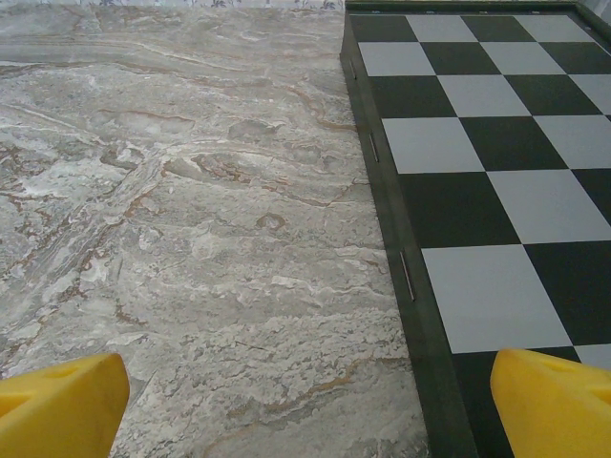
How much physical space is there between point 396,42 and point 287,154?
0.328 feet

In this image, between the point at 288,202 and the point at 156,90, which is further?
the point at 156,90

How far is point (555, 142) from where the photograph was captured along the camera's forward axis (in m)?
0.178

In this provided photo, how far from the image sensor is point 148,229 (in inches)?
7.41

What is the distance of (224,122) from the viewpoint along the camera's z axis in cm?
24.1

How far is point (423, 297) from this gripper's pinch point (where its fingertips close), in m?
0.059

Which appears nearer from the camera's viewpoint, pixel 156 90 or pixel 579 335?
pixel 579 335

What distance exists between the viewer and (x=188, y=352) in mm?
151

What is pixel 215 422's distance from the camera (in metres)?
0.136

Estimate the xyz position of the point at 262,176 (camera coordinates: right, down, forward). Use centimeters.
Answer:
(-2.6, -3.0, 21.2)

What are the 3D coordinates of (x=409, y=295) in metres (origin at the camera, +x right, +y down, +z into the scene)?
(0.041, 0.027, 0.150)

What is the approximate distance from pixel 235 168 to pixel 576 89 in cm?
19.7

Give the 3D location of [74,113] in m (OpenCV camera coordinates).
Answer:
(-0.154, -0.076, 0.244)

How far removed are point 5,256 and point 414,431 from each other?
19.8 centimetres

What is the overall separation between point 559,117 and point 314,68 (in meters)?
0.169

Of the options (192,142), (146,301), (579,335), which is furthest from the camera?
(192,142)

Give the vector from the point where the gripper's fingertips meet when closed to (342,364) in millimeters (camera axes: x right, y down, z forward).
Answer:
(13, 19, 56)

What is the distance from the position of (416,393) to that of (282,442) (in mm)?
54

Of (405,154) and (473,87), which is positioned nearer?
(405,154)

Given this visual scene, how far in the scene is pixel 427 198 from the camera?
0.154 metres

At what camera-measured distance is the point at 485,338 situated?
0.118m

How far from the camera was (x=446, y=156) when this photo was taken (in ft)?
0.558

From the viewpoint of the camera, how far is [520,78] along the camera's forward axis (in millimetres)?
211

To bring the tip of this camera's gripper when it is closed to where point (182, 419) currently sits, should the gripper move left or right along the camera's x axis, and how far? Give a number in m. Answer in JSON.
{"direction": "left", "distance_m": 0.047}

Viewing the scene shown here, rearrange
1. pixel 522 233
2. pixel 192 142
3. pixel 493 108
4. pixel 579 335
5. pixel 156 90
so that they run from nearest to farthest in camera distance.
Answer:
1. pixel 579 335
2. pixel 522 233
3. pixel 493 108
4. pixel 192 142
5. pixel 156 90

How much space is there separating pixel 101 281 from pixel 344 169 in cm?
13.8

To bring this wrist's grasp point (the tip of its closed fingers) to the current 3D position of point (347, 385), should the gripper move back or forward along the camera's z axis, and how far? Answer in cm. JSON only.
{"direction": "forward", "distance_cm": 5.2}
